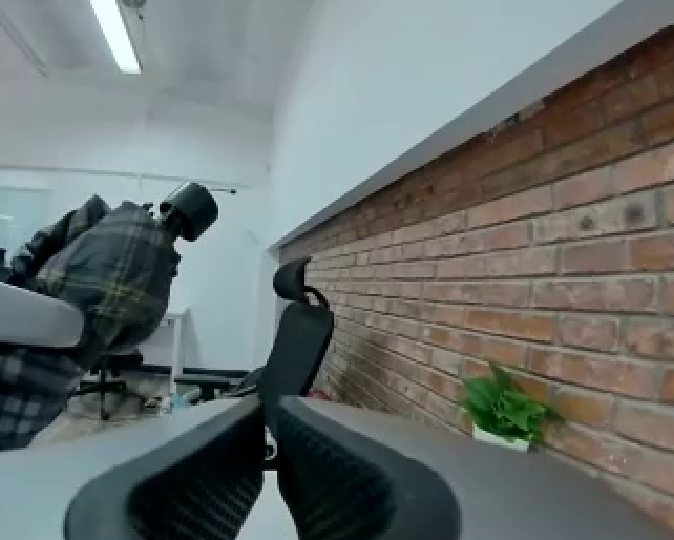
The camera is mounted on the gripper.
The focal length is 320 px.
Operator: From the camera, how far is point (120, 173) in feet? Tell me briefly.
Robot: The range from the camera to point (120, 173) is 9.9ft.
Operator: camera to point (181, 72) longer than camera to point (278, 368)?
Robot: Yes.
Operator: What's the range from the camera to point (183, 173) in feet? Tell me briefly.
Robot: Measured from the camera, point (183, 173) is 10.8ft away.
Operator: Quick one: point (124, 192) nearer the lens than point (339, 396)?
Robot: No.
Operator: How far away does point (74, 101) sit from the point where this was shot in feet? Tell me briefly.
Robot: The picture puts point (74, 101) at a depth of 9.0ft.
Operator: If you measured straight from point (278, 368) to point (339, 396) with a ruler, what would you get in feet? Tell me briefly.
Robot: Point (278, 368) and point (339, 396) sit about 1.3ft from each other.
